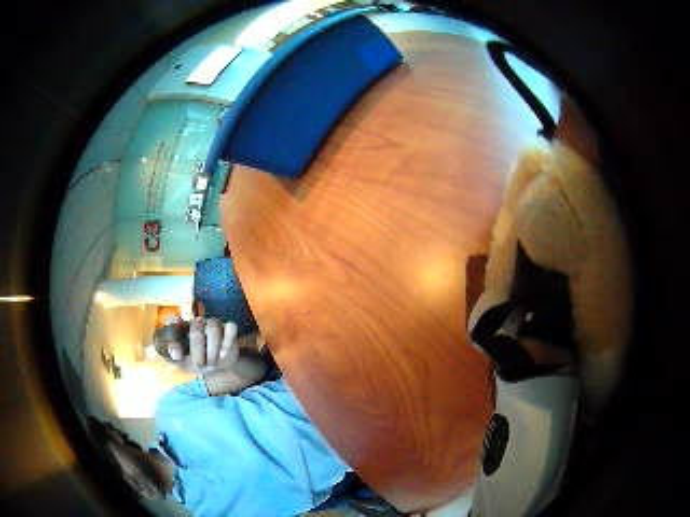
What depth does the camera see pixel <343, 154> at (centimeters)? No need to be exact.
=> 12 centimeters
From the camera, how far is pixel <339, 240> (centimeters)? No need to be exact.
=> 13 centimeters
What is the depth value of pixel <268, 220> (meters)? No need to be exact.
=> 0.21 meters
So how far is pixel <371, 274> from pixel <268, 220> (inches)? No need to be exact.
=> 7 inches
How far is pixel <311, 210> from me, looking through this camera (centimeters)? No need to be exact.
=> 15 centimeters
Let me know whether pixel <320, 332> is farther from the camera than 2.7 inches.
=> Yes
